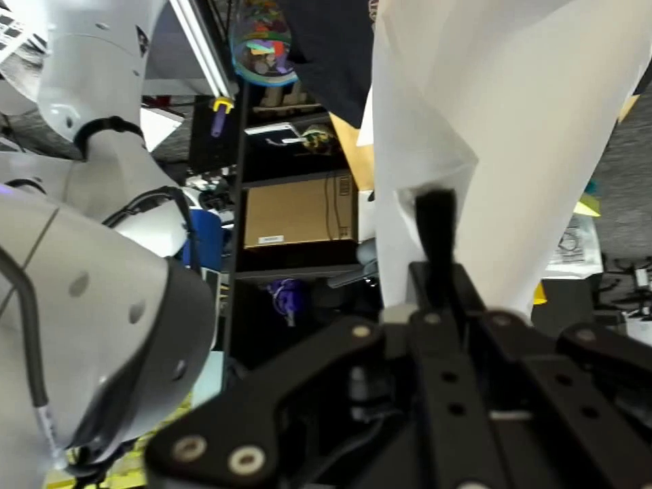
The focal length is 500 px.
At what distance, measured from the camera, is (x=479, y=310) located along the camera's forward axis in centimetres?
13.3

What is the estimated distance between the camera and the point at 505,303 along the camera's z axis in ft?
0.554

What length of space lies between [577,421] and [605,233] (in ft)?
12.782

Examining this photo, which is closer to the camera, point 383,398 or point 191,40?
point 383,398

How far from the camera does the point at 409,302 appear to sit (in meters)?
0.157

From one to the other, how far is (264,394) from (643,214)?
11.974ft

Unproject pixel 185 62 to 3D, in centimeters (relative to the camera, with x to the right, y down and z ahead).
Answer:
(-21.0, -27.3, 76.2)

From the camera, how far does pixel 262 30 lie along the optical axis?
1378 millimetres

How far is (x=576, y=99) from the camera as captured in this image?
15.3 centimetres

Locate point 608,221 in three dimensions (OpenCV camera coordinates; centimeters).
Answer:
(188.5, -15.6, 323.2)

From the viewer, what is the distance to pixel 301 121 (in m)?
1.485

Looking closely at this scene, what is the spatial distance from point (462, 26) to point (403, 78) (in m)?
0.024

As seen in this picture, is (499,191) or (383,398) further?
(499,191)

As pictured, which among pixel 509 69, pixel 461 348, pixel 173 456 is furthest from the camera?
pixel 509 69

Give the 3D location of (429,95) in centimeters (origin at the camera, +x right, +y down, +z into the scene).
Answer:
(3.4, -4.9, 16.3)

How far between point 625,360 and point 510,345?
2.4cm

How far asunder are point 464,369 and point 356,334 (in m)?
0.028

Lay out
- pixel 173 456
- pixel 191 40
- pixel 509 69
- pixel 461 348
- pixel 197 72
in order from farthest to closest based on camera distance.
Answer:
pixel 197 72 > pixel 191 40 > pixel 509 69 > pixel 461 348 > pixel 173 456

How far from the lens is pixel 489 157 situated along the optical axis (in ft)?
0.525

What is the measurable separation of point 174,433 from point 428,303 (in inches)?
3.03

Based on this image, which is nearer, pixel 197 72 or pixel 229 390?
pixel 229 390

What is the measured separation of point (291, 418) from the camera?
0.309ft

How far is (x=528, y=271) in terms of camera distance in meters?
0.168
